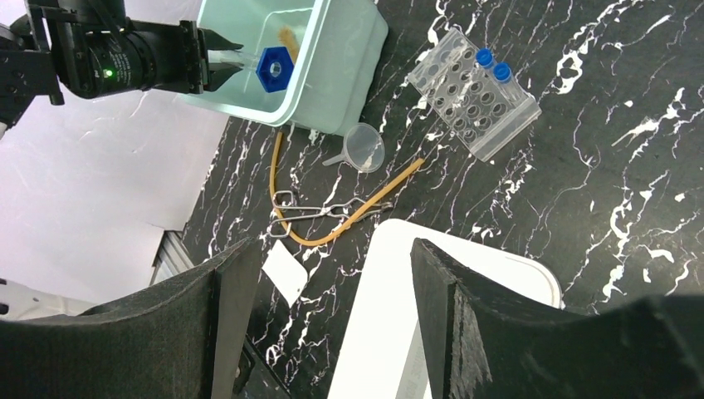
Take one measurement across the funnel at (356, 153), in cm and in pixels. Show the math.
True size ≈ 5.9 cm
Opposite edges: (343, 142), (376, 169)
Size in the image = √((376 - 343)² + (169 - 142)²) = 43 px
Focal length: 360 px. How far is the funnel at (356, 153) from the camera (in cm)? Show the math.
Depth = focal length × true size / size in the image = 360 × 5.9 / 43 = 49.4 cm
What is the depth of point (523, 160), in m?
0.367
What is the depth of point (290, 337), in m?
0.538
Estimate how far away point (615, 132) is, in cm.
32.0
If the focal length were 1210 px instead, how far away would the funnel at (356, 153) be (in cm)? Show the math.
Depth = focal length × true size / size in the image = 1210 × 5.9 / 43 = 166.0 cm
